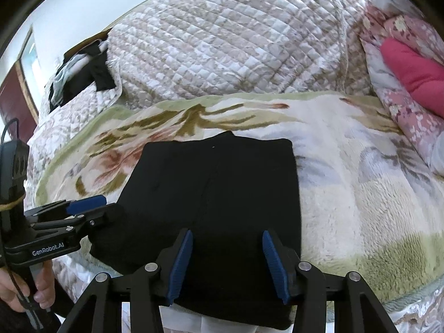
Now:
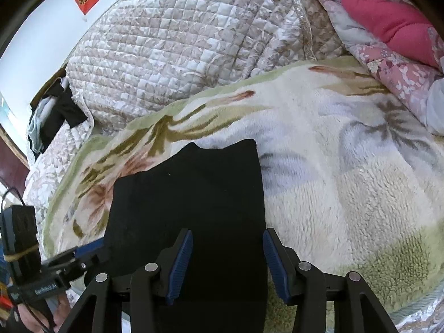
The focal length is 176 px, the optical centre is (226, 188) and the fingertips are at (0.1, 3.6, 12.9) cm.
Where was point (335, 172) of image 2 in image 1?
[354, 182]
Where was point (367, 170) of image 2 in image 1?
[381, 183]
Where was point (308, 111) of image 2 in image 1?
[336, 131]
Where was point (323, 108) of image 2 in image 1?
[349, 131]
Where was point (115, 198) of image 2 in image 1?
[142, 160]
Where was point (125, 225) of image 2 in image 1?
[145, 189]
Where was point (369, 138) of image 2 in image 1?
[383, 162]
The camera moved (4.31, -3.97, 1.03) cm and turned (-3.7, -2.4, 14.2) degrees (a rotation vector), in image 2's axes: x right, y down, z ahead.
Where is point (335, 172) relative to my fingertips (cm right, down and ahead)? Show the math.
Same point in image 1: (354, 182)
Lens distortion: too large to triangulate
Depth by eye ≈ 14.6 cm
Right of the camera ≈ 10.6 cm
Down from the camera ≈ -1.6 cm
Offset = (right, down, depth) − fingertips = (10.6, -1.6, 14.6) − (0.1, 3.6, 12.9) = (10.5, -5.2, 1.7) cm
Would the fingertips close on that exact spot? no
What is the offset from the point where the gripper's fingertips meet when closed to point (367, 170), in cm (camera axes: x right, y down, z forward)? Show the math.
Same point in image 1: (381, 183)
Lens distortion: too large to triangulate
Depth by eye ≈ 11.4 cm
Right of the camera ≈ 12.2 cm
Down from the camera ≈ -1.6 cm
Offset = (right, down, depth) − fingertips = (12.2, -1.6, 11.4) − (0.1, 3.6, 12.9) = (12.1, -5.2, -1.5) cm
Would the fingertips close on that exact spot? no
